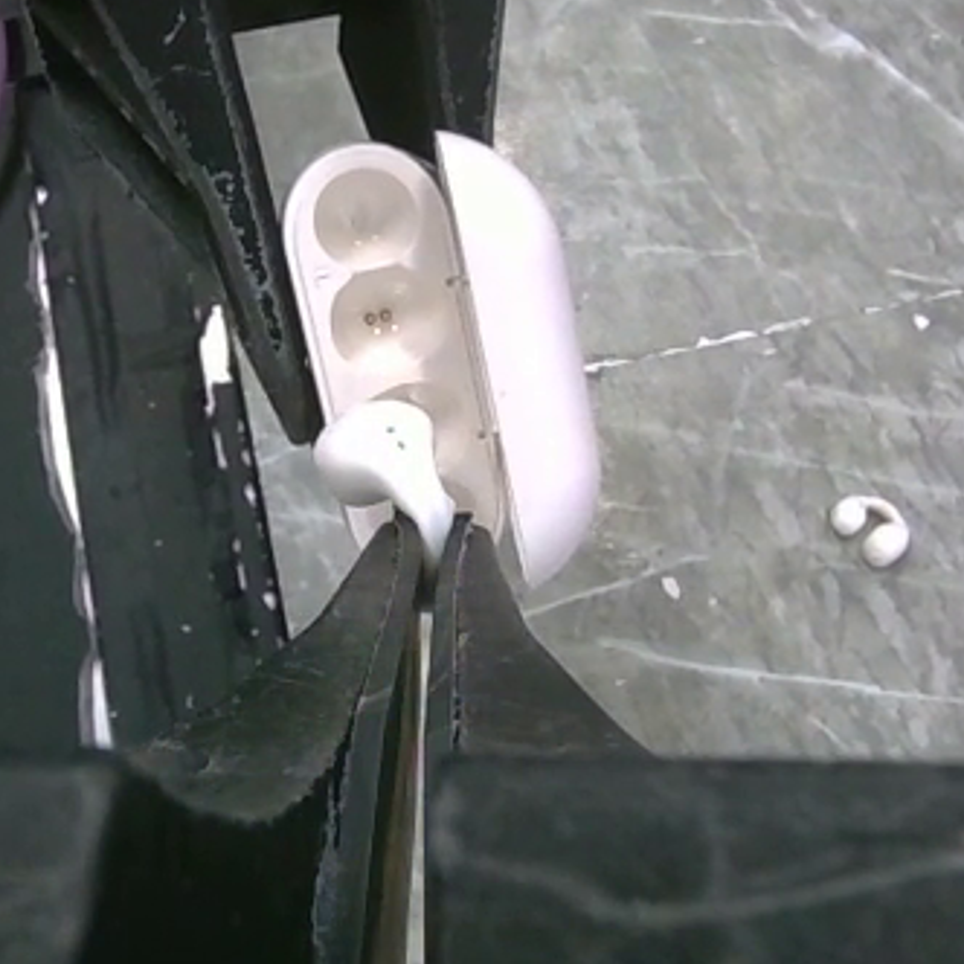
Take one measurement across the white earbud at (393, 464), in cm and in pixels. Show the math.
Physical span: about 1.8 cm
Edge pixels: (335, 427), (451, 500)
Span in pixels = sqrt((451 - 335)^2 + (500 - 427)^2) = 137 px
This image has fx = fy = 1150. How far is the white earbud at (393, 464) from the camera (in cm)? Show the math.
Distance from the camera = focal length * physical span / span in pixels = 1150 * 1.8 / 137 = 15.1 cm
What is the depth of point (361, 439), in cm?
14.7
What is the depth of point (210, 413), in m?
0.41
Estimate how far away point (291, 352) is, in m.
0.17
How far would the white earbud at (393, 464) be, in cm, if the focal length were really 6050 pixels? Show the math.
Distance from the camera = focal length * physical span / span in pixels = 6050 * 1.8 / 137 = 79.5 cm
